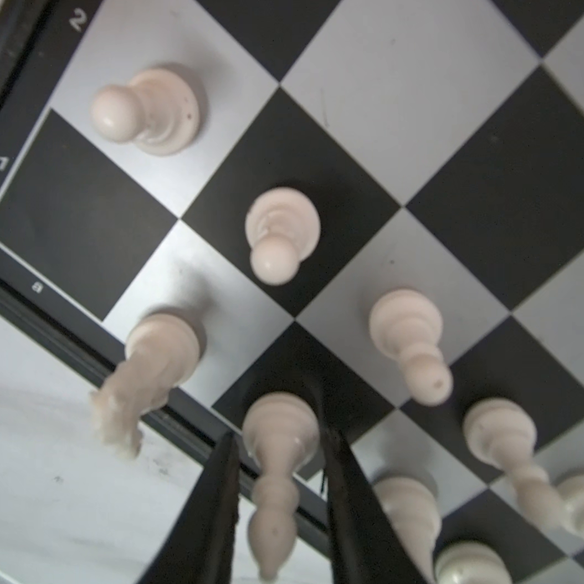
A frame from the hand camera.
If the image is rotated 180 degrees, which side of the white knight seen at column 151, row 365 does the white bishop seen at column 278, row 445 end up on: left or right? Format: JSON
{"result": "left"}

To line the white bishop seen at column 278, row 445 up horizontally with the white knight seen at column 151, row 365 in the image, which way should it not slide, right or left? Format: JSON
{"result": "right"}

